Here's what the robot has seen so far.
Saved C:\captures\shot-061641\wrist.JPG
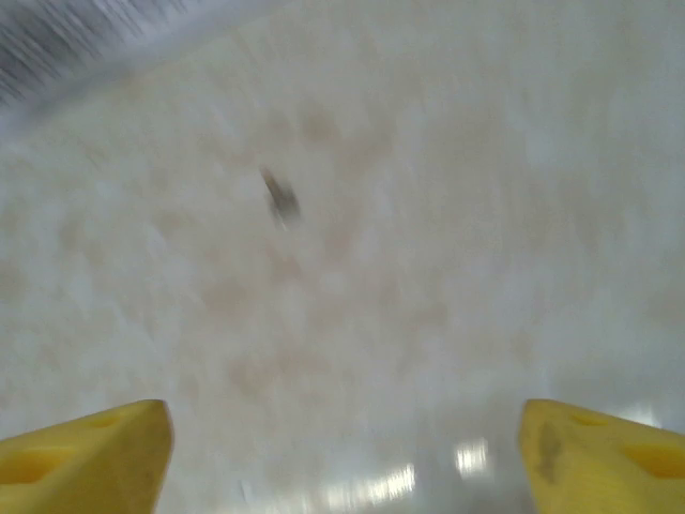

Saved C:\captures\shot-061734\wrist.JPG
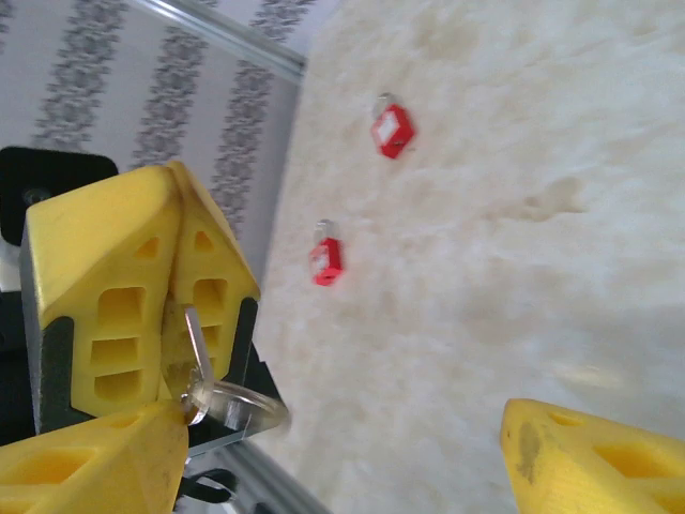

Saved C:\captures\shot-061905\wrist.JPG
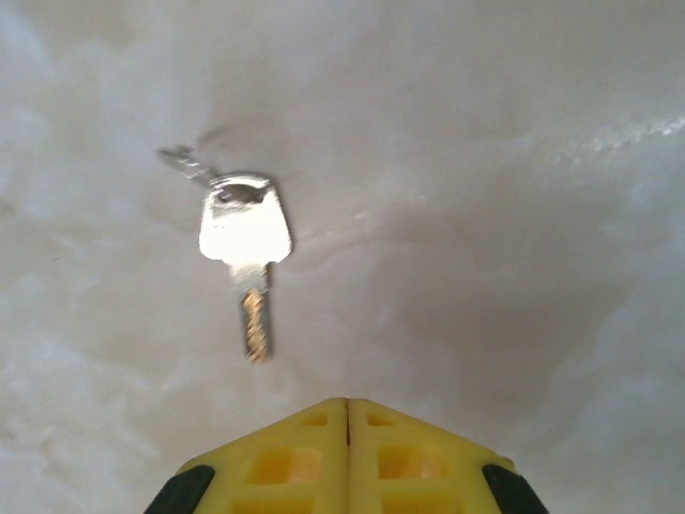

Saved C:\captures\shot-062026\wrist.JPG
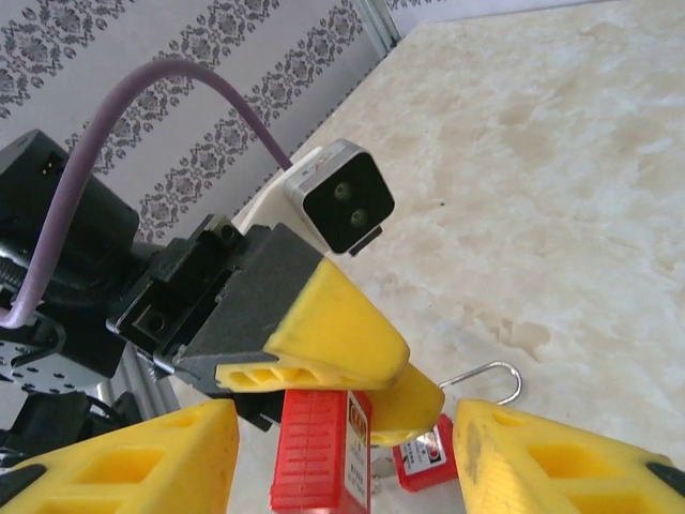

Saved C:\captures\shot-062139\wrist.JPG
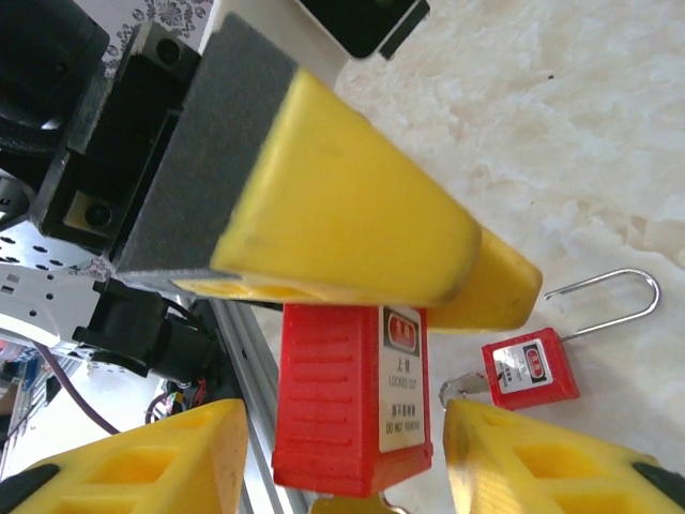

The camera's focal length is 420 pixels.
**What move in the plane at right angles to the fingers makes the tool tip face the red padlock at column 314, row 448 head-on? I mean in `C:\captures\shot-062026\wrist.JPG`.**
Go 0.8 cm left and 2.7 cm down.

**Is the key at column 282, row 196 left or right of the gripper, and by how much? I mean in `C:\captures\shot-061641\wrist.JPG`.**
Looks like 5.0 cm left.

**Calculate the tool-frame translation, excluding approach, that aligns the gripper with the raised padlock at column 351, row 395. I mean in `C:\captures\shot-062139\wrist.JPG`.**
About 0.1 cm right and 1.9 cm up.

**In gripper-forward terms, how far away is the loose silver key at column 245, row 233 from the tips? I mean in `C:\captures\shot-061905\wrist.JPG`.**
3.4 cm along the approach axis.

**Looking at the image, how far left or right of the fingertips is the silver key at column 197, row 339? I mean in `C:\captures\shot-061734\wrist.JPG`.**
3.6 cm left.

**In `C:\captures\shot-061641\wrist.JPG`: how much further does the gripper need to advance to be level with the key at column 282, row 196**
27.3 cm from the fingertips.

